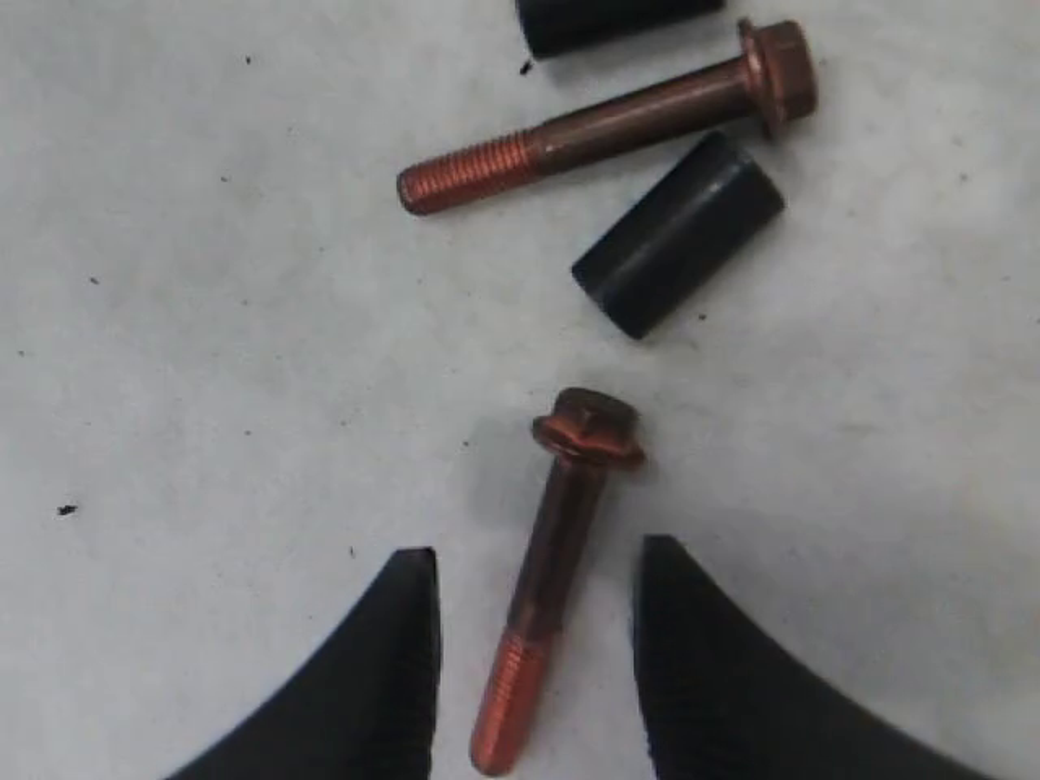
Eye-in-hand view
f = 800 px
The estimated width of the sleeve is 17 mm.
